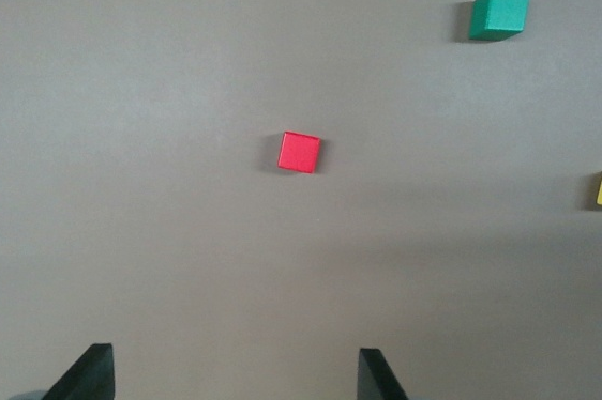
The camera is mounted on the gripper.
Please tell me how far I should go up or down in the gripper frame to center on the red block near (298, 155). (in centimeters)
You'd move 11.0 centimeters up.

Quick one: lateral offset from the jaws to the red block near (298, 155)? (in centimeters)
5.9 centimeters right, roughly.

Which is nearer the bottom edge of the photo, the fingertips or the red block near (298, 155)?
The fingertips are nearer the bottom of the photo than the red block near (298, 155).

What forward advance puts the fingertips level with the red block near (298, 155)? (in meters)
Estimated 0.420 meters.

